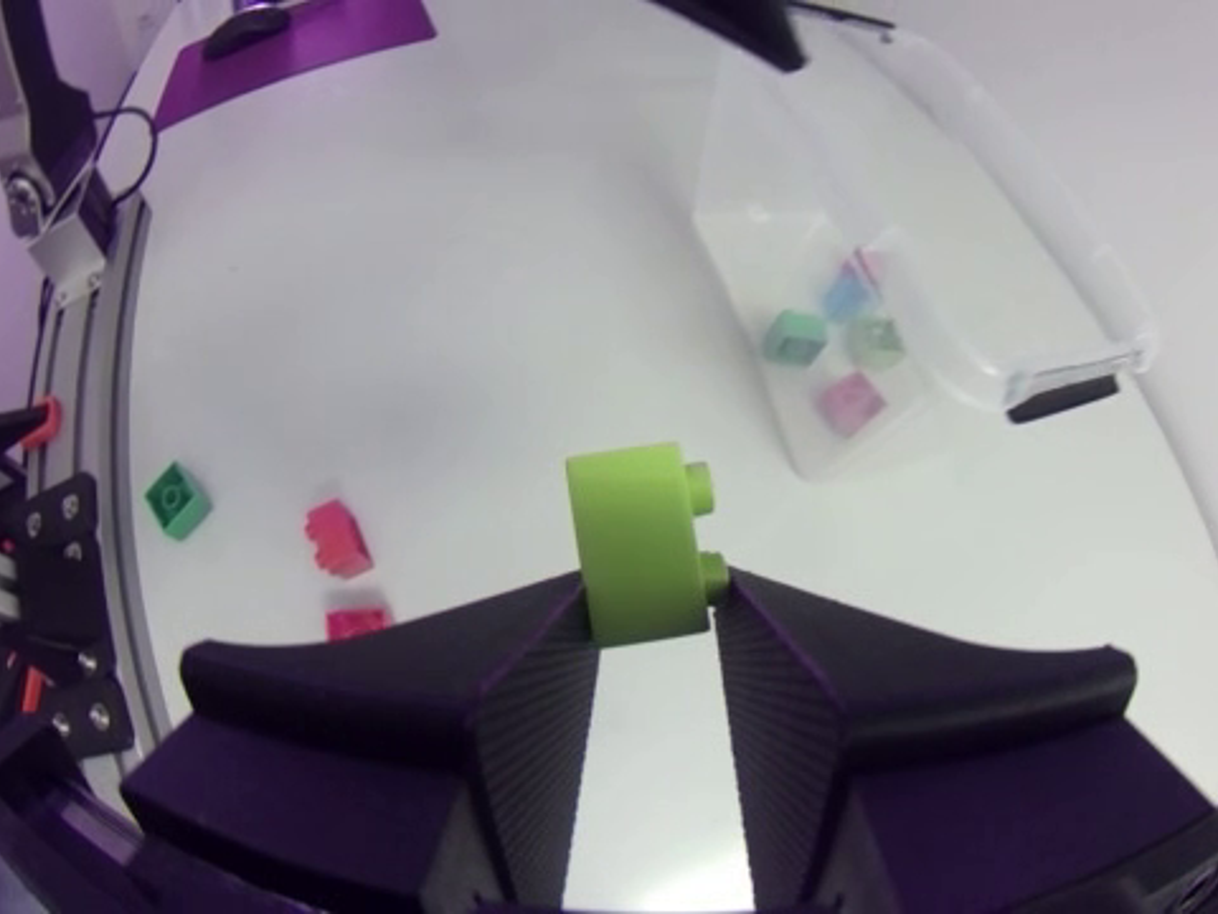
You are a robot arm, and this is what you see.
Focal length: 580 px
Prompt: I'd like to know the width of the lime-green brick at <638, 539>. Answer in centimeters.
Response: 1.9cm

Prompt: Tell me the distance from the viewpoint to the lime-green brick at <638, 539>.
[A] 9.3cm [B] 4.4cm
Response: [A]

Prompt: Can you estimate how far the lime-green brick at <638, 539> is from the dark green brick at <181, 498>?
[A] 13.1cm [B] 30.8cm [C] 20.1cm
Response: [B]

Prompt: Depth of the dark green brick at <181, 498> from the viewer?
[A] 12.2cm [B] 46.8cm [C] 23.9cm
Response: [C]

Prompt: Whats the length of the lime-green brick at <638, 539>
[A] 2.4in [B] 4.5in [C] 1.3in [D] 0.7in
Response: [C]

